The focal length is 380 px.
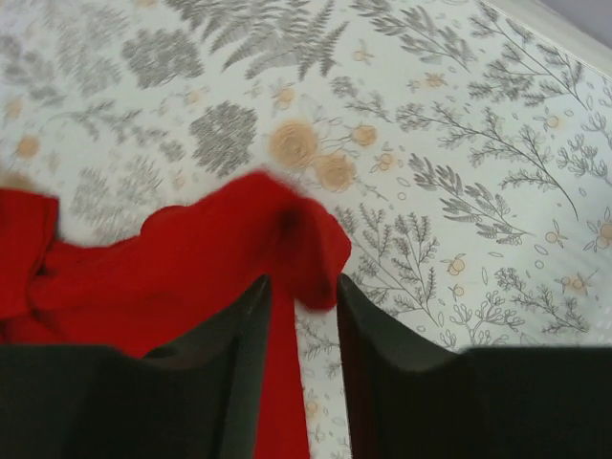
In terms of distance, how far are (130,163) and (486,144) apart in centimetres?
29.3

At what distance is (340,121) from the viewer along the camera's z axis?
0.30 metres

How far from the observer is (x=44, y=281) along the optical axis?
311 millimetres

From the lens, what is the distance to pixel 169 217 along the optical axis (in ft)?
0.99

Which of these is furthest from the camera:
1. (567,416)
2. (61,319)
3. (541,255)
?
(61,319)

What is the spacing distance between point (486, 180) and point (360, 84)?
0.412 ft

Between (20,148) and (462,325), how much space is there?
1.334 ft

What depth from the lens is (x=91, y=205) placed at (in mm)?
324

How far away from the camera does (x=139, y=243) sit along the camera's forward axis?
0.30 m

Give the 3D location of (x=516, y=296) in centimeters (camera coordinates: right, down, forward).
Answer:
(16.2, 4.9, 28.7)

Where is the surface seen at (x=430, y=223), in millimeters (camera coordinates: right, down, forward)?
(98, -8, 295)

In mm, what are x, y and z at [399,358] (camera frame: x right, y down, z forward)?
(17, 23, 70)

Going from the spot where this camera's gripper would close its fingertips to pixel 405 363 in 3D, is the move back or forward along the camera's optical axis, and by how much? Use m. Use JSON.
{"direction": "back", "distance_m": 0.085}

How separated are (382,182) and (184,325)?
19.6cm

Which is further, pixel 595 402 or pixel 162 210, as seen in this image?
pixel 162 210

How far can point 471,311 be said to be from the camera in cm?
29.0

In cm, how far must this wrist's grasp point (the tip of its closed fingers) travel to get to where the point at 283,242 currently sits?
14.5

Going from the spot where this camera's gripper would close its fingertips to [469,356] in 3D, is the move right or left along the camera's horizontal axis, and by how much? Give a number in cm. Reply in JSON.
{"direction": "right", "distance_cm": 1.9}

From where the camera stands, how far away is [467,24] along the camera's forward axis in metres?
0.30

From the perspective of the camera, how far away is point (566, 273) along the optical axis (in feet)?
0.93

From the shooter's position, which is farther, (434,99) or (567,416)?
(434,99)

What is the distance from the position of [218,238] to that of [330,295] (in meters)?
0.10

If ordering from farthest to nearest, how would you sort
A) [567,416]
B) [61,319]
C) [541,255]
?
[61,319] > [541,255] > [567,416]

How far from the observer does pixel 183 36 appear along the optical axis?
31.9cm

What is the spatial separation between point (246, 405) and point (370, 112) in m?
0.26

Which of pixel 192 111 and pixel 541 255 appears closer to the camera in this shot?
pixel 541 255

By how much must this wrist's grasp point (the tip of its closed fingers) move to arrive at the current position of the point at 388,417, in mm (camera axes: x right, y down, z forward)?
(15, 12, -86)
